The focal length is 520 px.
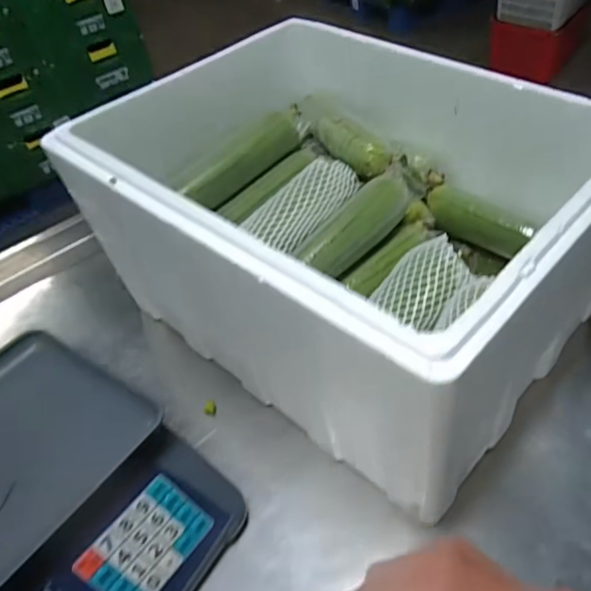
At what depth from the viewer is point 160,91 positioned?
77.3 cm

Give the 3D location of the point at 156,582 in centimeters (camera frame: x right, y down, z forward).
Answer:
(-13.7, 29.3, 54.1)

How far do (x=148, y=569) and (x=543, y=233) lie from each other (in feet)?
1.662

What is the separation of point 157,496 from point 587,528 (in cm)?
48.1

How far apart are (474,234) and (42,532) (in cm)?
61.4

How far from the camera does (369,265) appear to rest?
699mm

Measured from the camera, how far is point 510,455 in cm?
62.1

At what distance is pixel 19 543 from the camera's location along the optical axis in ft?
1.666

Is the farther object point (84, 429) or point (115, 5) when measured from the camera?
point (115, 5)

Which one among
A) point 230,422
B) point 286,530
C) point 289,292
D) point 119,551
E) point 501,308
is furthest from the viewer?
point 230,422

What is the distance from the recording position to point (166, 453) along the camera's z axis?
1.927 ft

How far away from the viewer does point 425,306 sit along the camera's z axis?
2.017 feet

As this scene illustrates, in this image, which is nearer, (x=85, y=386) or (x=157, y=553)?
(x=157, y=553)

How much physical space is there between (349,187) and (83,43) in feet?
7.334

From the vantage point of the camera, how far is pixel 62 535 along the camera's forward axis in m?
0.517

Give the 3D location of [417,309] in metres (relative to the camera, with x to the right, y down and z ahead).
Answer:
(0.150, 0.017, 0.613)

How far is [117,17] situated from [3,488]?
2.532 metres

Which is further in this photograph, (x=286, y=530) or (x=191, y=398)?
(x=191, y=398)

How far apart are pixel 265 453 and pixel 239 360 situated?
0.126 metres

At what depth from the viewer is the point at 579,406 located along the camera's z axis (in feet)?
2.149

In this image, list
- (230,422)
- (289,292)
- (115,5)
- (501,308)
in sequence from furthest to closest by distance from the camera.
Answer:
(115,5), (230,422), (289,292), (501,308)

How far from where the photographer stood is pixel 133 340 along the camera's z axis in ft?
2.846

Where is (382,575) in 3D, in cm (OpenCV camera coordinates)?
(5.7, 18.1, 32.2)
